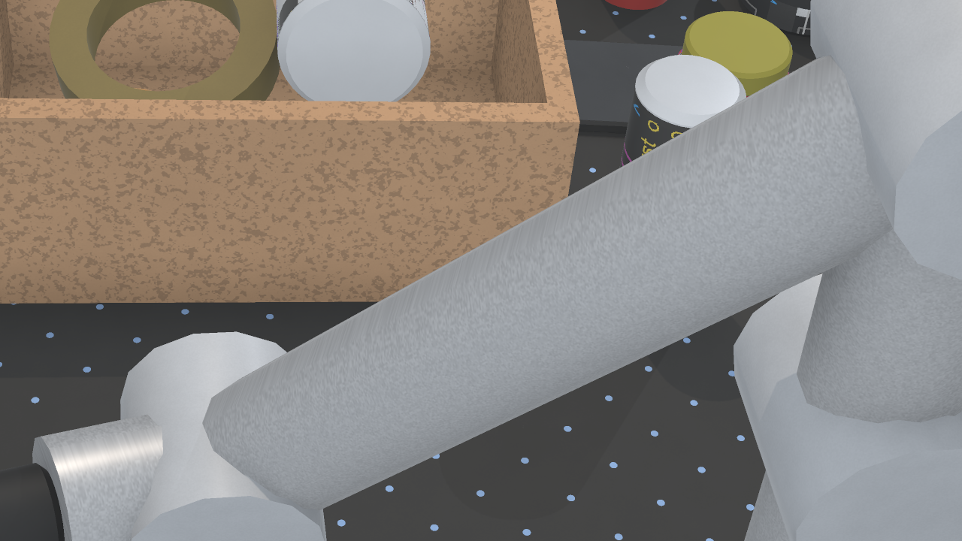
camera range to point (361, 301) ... 93.0 centimeters.
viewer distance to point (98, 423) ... 85.8 centimeters.
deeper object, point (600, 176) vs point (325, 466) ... Point (600, 176).
